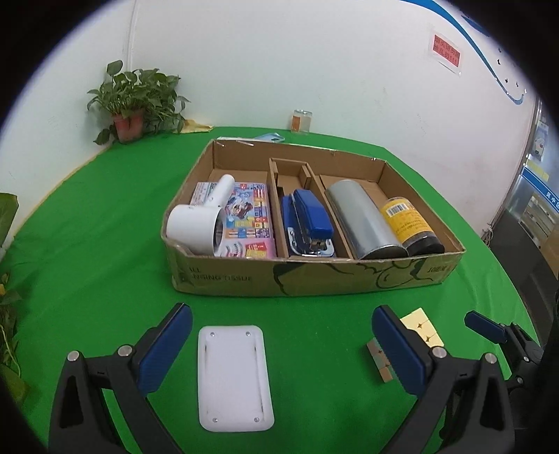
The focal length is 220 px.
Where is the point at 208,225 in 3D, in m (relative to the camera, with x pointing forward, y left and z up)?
(0.204, 0.070, 0.015)

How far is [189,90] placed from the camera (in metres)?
0.758

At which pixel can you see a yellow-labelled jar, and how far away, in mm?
[409,224], 263 mm

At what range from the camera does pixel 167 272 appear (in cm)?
26.2

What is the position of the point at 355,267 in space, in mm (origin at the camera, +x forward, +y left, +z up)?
(217, -80, -28)

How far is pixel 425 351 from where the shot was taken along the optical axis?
6.3 centimetres

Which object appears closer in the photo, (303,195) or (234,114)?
(303,195)

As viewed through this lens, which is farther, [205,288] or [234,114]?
[234,114]

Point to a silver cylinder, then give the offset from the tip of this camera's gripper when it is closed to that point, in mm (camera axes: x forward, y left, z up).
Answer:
(363, 220), offset (147, -115, 62)

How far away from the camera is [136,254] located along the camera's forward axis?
27.5 cm

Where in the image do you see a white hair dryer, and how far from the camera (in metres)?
(196, 224), 0.202 metres

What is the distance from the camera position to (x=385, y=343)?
88mm

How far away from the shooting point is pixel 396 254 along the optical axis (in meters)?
0.239

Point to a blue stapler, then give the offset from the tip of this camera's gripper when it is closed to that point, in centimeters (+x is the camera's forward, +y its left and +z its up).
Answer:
[307, 220], offset (12.4, -3.4, 5.9)

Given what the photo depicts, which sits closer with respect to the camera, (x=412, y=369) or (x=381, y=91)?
(x=412, y=369)

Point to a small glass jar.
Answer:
(302, 121)

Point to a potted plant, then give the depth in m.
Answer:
[135,101], 0.591 m

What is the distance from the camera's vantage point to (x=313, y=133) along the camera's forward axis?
921 mm

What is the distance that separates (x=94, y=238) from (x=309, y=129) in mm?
893

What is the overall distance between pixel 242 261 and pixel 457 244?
1.089ft

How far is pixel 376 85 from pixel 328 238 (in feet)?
3.214

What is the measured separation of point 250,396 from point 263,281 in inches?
4.66

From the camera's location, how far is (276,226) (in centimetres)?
27.1
